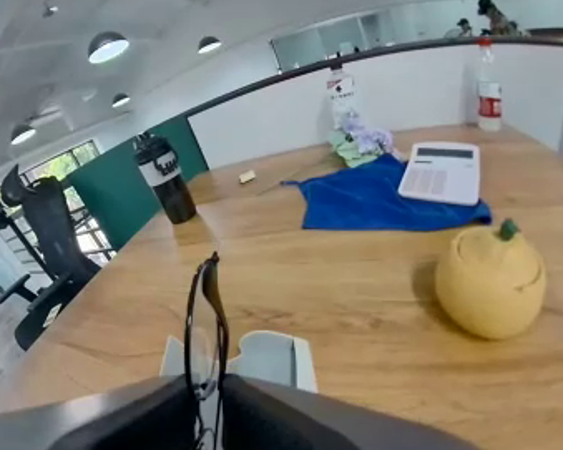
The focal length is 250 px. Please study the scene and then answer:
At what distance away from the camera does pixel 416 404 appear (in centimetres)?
15.4

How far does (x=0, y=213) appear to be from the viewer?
100.8 cm

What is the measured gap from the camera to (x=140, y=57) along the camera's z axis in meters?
4.50

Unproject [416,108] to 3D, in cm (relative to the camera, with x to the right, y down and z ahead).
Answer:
(38.0, -31.8, 66.9)

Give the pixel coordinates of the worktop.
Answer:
(387, 332)

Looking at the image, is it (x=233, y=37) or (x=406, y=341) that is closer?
(x=406, y=341)

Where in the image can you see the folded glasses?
(203, 308)

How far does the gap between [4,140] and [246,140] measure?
555.1 centimetres

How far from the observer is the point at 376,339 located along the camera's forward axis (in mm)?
210

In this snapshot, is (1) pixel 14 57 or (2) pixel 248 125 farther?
(1) pixel 14 57

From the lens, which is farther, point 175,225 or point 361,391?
point 175,225

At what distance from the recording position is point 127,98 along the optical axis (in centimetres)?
487.1

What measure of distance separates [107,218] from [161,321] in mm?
1008

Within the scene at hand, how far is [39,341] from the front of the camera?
267 mm

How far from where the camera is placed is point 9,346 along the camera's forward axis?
1.33 m

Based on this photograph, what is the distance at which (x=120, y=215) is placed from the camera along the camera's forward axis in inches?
39.14

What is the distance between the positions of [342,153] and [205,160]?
0.53 metres

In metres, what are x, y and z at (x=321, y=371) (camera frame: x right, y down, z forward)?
(0.039, 0.120, 0.194)

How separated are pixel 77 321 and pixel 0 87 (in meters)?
5.13
